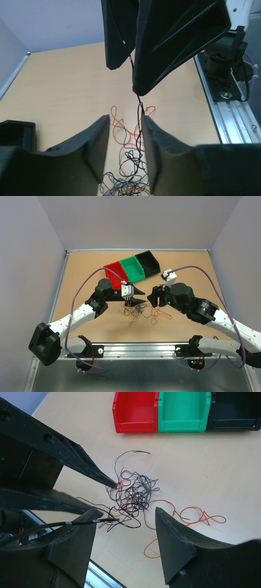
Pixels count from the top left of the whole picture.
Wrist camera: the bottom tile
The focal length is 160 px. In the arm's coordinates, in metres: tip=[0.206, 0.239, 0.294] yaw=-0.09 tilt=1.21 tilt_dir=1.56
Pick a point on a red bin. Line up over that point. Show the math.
Red bin: at (135, 414)
Where the gripper would land: (153, 532)
Gap right in the picture ≈ -0.033 m
Gap up in the picture ≈ 0.349 m
Picture right, in the arm's axes = (cos(yaw), sin(yaw)) = (cos(-0.09), sin(-0.09)) = (0.996, -0.090)
Picture up, in the arm's axes = (-sin(yaw), cos(yaw)) = (0.090, 0.996)
Move = gap right × picture right + gap up × picture up = -0.033 × (0.996, -0.090) + 0.349 × (0.090, 0.996) = (-0.001, 0.351) m
Goal = tip + move = (0.206, 0.239) + (-0.001, 0.351) = (0.205, 0.590) m
Distance to move = √((-0.001)² + 0.351²) = 0.351 m
Already lined up (within 0.02 m)? 0.351 ≥ 0.02, so no
